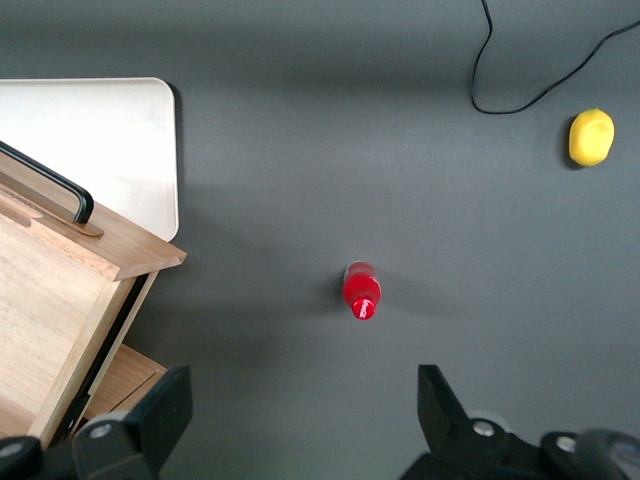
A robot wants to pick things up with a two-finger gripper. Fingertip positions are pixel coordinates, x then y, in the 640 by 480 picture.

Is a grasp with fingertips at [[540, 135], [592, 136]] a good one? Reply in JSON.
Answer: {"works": false, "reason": "finger_hits_object"}

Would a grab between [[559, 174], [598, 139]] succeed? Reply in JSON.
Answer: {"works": false, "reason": "finger_hits_object"}

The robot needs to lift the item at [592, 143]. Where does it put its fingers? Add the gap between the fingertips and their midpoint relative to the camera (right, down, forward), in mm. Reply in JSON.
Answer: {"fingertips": [[555, 148], [602, 165]], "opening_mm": 76, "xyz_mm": [389, -127, 585]}

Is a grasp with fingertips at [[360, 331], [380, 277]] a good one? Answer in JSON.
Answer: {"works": true}

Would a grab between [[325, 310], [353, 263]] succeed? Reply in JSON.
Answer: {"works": false, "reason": "misses"}

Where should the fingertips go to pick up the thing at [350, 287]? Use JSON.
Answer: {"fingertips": [[343, 322], [377, 277]]}

